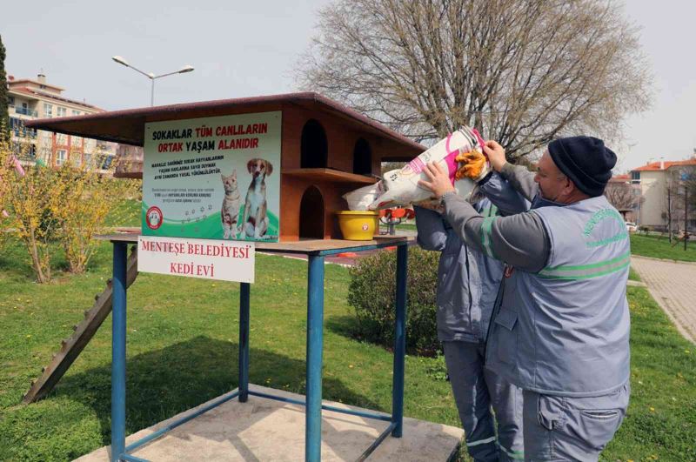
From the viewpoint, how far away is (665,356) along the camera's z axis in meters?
7.16

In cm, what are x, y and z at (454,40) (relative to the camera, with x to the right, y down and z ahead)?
(367, -656, 1767)

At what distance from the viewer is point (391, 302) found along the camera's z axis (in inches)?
272

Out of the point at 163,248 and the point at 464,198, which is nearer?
the point at 464,198

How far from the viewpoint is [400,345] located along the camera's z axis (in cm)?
381

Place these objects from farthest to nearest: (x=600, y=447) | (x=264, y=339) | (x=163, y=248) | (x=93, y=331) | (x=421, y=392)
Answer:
(x=264, y=339) → (x=421, y=392) → (x=93, y=331) → (x=163, y=248) → (x=600, y=447)

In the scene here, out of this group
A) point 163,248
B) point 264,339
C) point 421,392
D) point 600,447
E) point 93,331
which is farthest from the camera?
point 264,339

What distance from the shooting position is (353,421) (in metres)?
4.23

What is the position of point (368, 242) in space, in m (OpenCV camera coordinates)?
(0.13, 0.07, 3.16)

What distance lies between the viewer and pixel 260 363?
6184mm

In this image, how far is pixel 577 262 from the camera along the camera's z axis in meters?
1.99

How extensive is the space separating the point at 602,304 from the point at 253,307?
7561 mm

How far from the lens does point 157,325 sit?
7.46 m

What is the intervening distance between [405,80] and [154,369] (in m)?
15.4

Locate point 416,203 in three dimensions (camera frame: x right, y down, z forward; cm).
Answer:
(36, -15, 270)

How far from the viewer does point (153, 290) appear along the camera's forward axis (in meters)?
9.92

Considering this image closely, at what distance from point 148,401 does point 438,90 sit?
16057mm

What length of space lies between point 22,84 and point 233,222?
93005 millimetres

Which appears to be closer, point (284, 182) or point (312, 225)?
point (284, 182)

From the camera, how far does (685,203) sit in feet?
146

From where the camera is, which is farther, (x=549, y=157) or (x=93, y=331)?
(x=93, y=331)

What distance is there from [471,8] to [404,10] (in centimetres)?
242

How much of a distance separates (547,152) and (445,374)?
13.8 feet
